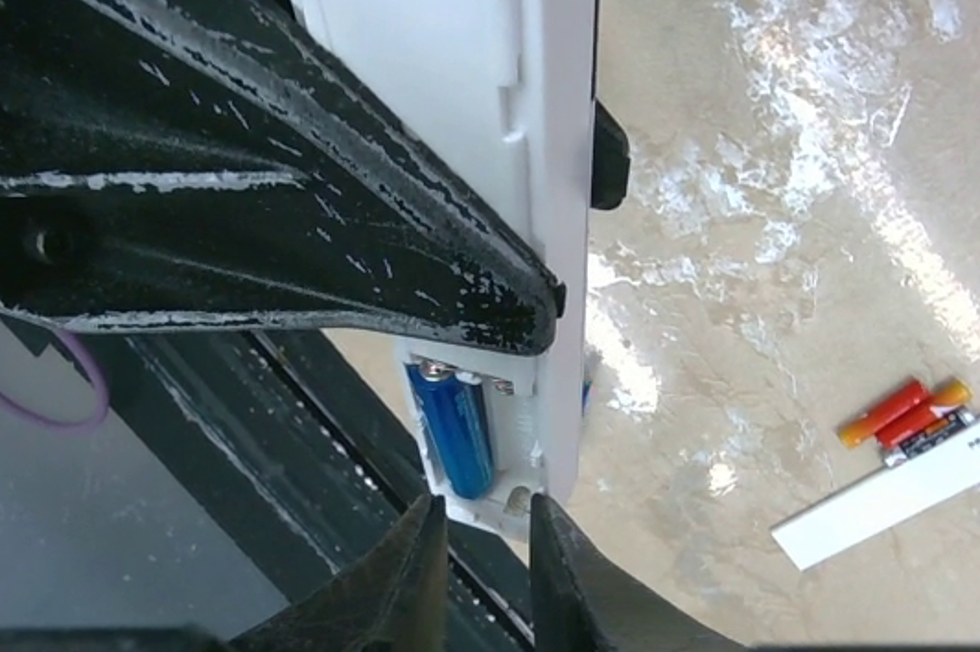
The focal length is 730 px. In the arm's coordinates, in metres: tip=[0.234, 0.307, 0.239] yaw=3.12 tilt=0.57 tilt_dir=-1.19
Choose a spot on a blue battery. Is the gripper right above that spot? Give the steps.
Blue battery: at (452, 402)
Where the gripper would land: (495, 494)
Error right in the picture ≈ -0.003 m
Error up in the picture ≈ 0.027 m
Picture right, in the arm's axes = (cos(yaw), sin(yaw)) = (cos(3.12), sin(3.12)) = (-1.000, 0.022)
Picture up, in the arm's axes = (-sin(yaw), cos(yaw)) = (-0.022, -1.000)
Move = error right · picture right + error up · picture up = -0.003 · (-1.000, 0.022) + 0.027 · (-0.022, -1.000) = (0.002, -0.027) m
New position = tip + move = (0.234, 0.307) + (0.002, -0.027) = (0.236, 0.280) m
Distance to move = √(0.002² + (-0.027)²) = 0.027 m
Lined up (within 0.02 m)? 0.027 ≥ 0.02, so no
